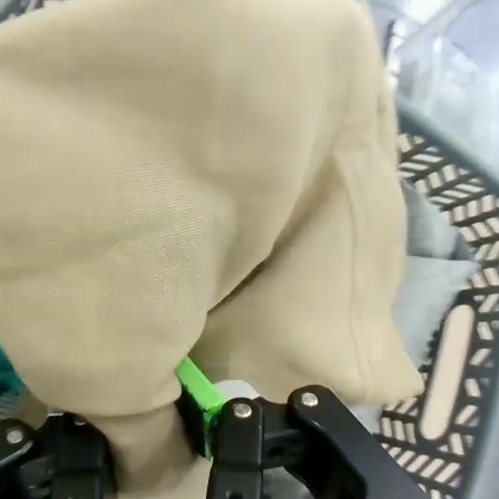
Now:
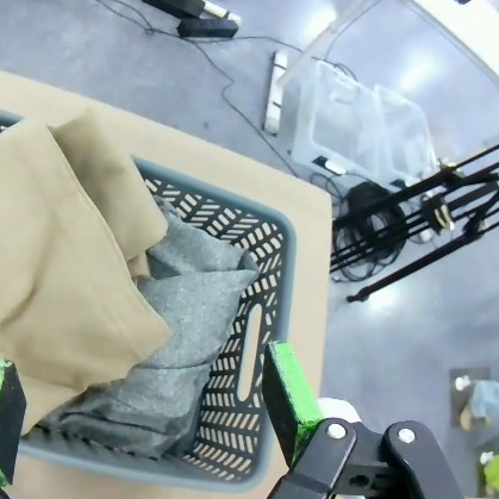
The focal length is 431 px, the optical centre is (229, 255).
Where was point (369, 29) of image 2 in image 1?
[485, 13]
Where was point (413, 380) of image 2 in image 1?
hidden
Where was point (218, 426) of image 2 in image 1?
hidden
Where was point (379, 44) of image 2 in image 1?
[494, 30]
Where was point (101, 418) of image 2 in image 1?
hidden
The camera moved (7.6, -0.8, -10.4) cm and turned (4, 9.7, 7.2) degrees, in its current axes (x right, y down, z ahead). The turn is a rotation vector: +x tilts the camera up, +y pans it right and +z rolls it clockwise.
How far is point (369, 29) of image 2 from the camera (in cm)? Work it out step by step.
Same point in image 1: (485, 13)
Lens distortion: too large to triangulate
Estimated depth ≈ 201.4 cm
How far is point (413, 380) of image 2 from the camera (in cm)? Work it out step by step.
Same point in image 1: hidden, so can't triangulate
Estimated depth ≈ 159.0 cm
